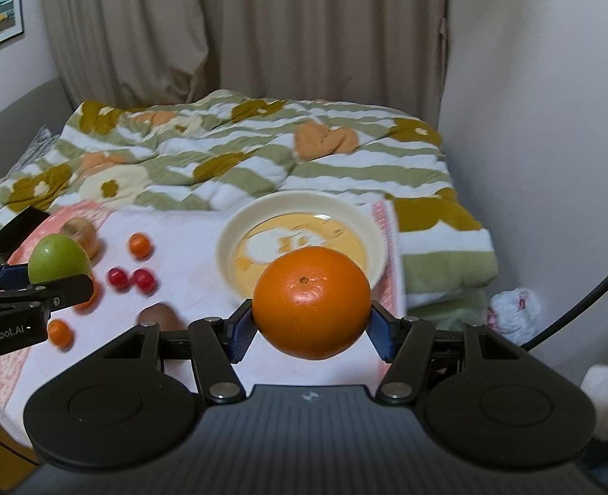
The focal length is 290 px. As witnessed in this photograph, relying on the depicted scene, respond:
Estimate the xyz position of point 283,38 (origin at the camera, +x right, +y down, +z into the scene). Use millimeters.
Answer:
(-99, -973, 1123)

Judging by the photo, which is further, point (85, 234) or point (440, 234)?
point (440, 234)

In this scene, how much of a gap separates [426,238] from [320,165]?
1.473ft

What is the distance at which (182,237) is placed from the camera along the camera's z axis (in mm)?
397

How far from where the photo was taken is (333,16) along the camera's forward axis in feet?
3.312

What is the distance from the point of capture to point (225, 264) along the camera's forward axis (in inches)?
13.18

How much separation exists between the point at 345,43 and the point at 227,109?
2.057 feet

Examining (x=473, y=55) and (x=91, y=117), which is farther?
(x=91, y=117)

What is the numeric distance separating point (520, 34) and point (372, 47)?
0.788 meters

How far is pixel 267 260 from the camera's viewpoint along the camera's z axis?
1.174 ft

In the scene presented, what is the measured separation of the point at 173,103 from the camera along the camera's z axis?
1315 millimetres

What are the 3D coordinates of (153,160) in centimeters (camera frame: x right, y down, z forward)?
(-52.8, -29.9, 89.8)

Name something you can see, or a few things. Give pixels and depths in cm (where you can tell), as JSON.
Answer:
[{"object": "kiwi", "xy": [160, 316]}, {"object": "green apple", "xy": [58, 263], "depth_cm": 13.7}, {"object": "tablecloth", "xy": [188, 245], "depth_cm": 38.6}]

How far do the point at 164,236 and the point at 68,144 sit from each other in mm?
1078

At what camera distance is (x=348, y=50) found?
1.139 meters

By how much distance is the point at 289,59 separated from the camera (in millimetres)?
1209

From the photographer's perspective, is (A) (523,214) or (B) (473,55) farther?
(B) (473,55)

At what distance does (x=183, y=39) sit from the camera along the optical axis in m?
1.020
